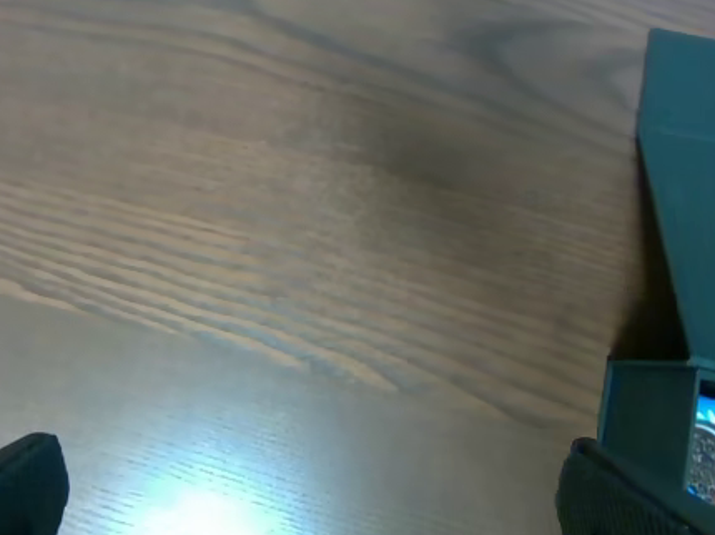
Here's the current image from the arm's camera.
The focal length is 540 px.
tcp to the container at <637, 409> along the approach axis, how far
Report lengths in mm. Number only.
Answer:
180
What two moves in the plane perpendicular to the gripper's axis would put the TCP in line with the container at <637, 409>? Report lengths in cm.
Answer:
19.6 to the right; 13.9 down
